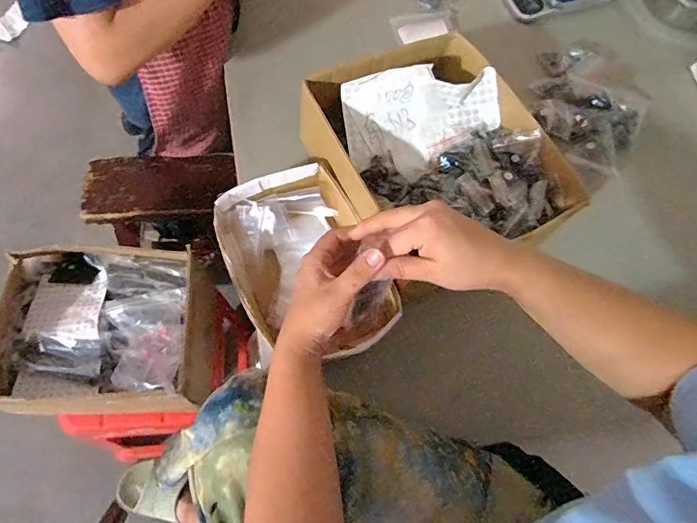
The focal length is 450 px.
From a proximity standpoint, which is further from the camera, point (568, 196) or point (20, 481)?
point (20, 481)

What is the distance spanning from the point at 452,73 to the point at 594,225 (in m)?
0.312

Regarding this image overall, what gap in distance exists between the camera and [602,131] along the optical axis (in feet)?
2.532

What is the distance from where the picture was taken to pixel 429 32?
839mm

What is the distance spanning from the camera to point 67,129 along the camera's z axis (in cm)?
204.0

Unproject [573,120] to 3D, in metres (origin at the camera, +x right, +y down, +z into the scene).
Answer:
(0.358, -0.227, 0.764)

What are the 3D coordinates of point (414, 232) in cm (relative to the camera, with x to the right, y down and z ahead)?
(5.4, -2.5, 39.0)

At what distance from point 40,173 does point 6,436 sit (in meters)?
1.227

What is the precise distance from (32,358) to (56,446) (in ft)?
3.072

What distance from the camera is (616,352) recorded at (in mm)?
402

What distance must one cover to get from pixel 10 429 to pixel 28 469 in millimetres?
138

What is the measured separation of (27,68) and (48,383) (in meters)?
1.920

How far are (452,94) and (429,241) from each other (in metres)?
0.337

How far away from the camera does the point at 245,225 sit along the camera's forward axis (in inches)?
23.47

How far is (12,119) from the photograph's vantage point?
1.912m

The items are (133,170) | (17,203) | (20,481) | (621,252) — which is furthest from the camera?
(17,203)

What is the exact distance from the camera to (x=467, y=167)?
24.60 inches

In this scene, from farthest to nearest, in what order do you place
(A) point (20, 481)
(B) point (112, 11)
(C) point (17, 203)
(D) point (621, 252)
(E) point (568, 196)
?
(C) point (17, 203), (A) point (20, 481), (D) point (621, 252), (E) point (568, 196), (B) point (112, 11)

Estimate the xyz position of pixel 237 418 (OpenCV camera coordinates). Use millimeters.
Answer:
(-103, 145, 408)

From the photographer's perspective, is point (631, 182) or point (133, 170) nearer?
point (631, 182)

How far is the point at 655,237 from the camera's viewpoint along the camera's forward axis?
72.5 cm

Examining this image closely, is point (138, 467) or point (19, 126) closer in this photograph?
point (138, 467)

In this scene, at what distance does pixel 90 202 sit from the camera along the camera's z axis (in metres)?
0.981
